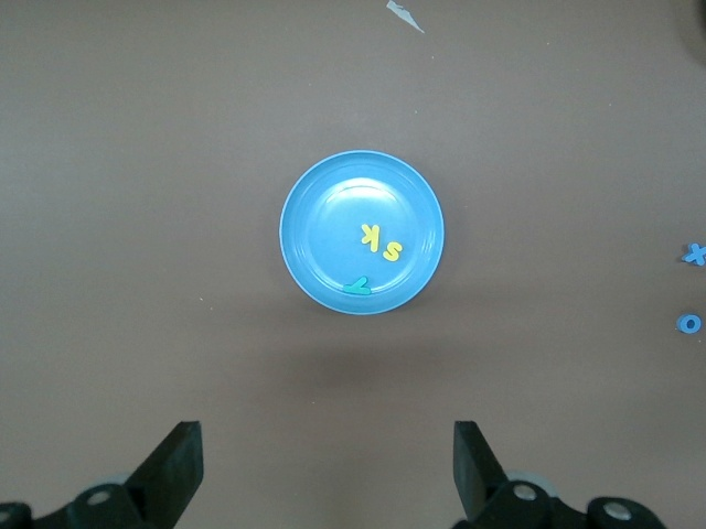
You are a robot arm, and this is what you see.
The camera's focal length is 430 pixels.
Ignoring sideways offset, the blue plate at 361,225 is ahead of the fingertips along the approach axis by 37.3 cm.
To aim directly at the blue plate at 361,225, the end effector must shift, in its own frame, up.
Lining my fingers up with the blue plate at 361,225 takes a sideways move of 1.6 cm right.
